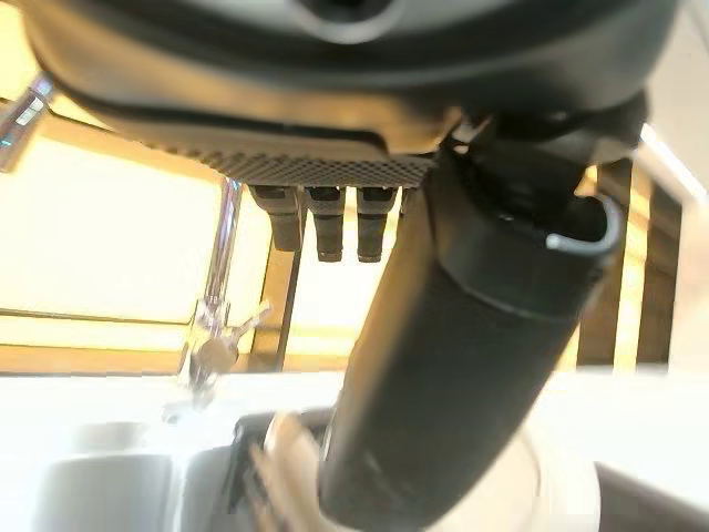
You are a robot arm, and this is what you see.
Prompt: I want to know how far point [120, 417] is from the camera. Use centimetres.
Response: 34.8 cm.

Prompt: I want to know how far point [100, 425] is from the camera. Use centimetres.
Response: 33.6 cm.

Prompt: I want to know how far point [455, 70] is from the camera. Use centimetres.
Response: 4.2 cm.

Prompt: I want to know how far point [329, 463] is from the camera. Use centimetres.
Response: 8.7 cm.

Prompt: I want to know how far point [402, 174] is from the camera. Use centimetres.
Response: 7.3 cm.

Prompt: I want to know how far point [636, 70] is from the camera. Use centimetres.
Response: 4.3 cm.

